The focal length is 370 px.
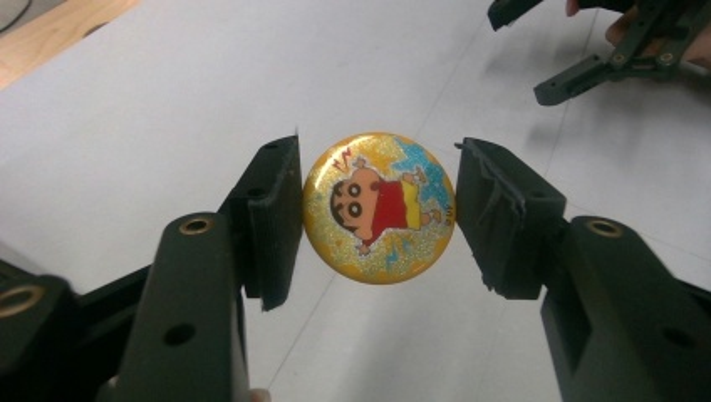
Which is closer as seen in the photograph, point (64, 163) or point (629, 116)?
point (64, 163)

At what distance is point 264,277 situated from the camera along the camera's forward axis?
3.00 inches

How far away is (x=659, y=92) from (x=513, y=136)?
0.15 metres

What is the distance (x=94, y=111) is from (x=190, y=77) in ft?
0.24

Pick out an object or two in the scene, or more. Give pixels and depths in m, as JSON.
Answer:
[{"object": "round badge", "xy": [379, 206], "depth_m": 0.092}]

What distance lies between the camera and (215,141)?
0.836 feet

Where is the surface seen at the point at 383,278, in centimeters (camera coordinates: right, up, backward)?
(0.7, -1.9, -8.8)

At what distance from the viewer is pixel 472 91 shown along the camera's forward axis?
29.2 centimetres

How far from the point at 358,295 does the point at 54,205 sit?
197 millimetres

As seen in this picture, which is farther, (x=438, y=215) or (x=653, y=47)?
(x=653, y=47)

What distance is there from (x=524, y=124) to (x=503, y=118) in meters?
0.02

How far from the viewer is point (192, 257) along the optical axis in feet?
0.20

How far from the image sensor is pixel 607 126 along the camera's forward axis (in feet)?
0.91

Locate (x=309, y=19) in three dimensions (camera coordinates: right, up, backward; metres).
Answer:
(-0.043, 0.170, -0.338)

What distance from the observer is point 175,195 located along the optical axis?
0.755 ft

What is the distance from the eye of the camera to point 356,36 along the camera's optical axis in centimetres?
32.7

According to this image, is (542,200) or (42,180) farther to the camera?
(42,180)

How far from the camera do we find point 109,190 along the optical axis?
0.23 meters
